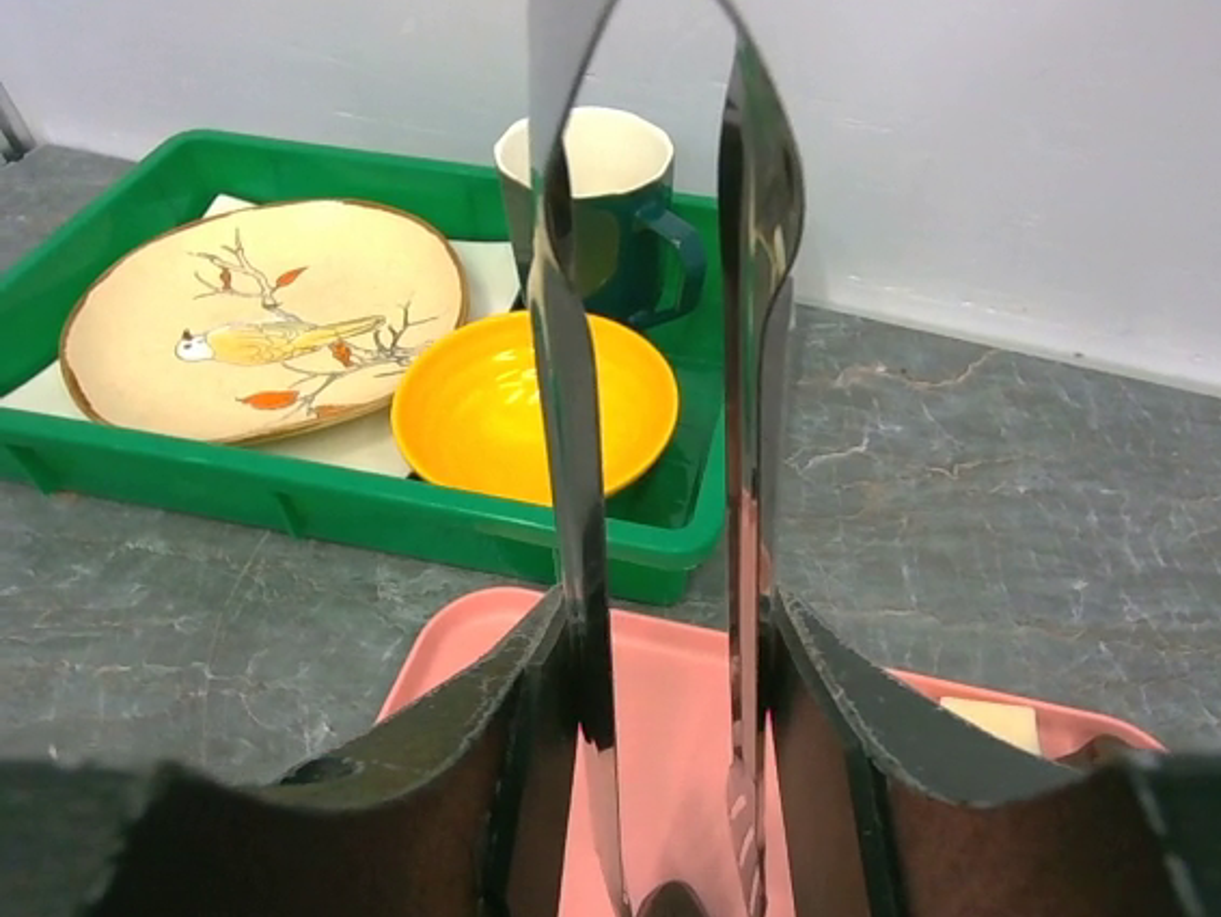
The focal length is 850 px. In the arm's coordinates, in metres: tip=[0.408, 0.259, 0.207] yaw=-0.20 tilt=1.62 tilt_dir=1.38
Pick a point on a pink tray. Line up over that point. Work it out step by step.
Pink tray: at (674, 682)
Going straight down, the gripper lands at: (664, 914)
Offset right in the picture ≈ 0.003 m
Offset up in the picture ≈ 0.091 m
Picture right, in the arm's axes = (cos(yaw), sin(yaw)) = (cos(-0.20), sin(-0.20)) = (0.980, -0.199)
Picture up, in the arm's axes = (-sin(yaw), cos(yaw)) = (0.199, 0.980)
Move = offset right × picture right + offset up × picture up = 0.003 × (0.980, -0.199) + 0.091 × (0.199, 0.980) = (0.021, 0.089) m
Goal = tip + move = (0.408, 0.259) + (0.021, 0.089) = (0.429, 0.348) m
Length of the move = √(0.021² + 0.089²) = 0.091 m
Lined up already (within 0.02 m)? 0.091 ≥ 0.02, so no
